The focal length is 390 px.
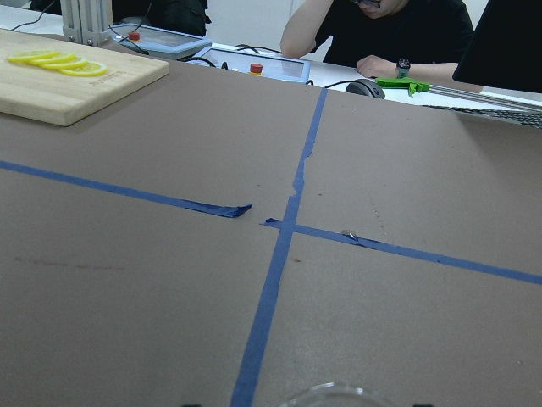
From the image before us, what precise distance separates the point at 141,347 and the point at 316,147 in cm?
29.7

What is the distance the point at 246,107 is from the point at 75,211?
288 millimetres

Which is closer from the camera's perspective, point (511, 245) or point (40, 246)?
point (40, 246)

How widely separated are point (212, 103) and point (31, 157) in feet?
0.768

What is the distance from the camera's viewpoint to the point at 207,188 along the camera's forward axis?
32.9 centimetres

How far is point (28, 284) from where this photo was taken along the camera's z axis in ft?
0.714

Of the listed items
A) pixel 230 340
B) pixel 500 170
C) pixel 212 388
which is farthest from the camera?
pixel 500 170

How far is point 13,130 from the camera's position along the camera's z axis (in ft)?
1.213

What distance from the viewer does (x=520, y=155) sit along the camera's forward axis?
0.500m

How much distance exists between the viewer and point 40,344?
0.617 ft

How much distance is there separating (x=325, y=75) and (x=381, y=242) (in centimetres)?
92.9

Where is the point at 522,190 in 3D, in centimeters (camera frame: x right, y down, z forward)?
(26.6, -1.3, 41.5)

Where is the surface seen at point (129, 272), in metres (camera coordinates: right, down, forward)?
(-0.086, 0.042, 0.236)

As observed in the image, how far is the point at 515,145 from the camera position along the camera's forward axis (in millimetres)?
533

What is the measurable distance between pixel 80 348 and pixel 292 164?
0.841 ft

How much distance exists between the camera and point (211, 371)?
7.42 inches

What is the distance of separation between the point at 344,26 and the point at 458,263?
1.115 m

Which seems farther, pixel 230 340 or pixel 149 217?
pixel 149 217

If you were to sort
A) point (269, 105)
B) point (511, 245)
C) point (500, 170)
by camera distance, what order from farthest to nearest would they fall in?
point (269, 105) > point (500, 170) > point (511, 245)

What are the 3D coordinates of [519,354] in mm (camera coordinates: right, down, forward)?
(143, 88, 225)

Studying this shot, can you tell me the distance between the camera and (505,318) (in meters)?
0.248

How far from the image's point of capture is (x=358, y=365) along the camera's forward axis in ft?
0.668
